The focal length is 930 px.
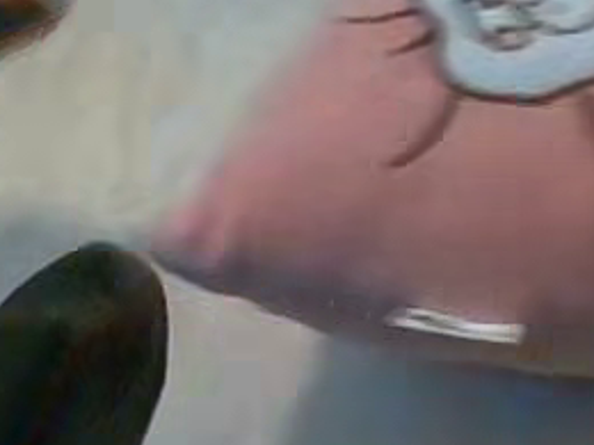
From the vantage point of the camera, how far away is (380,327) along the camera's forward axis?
0.719 ft

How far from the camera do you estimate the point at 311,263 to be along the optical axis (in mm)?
223

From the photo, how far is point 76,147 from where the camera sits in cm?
49.7

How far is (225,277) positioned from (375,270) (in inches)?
1.52

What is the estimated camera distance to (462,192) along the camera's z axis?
0.21 meters

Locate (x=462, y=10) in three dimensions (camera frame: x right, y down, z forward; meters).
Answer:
(0.045, -0.057, 0.245)

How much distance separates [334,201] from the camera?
0.736 ft

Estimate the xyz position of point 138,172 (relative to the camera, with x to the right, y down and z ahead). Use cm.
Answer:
(-7.7, -2.5, 46.0)

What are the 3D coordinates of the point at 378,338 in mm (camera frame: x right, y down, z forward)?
(19, 28, 221)

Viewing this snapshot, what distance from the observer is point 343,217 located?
0.729ft

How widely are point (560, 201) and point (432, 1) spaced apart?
2.95 inches

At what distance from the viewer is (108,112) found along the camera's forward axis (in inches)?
20.59

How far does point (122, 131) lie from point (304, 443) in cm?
25.3

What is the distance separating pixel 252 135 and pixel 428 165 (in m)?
0.05

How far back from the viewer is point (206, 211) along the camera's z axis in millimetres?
236

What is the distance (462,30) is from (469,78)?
0.02 m

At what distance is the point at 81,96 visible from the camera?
0.55 metres

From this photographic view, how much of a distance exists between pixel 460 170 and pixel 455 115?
0.02 m
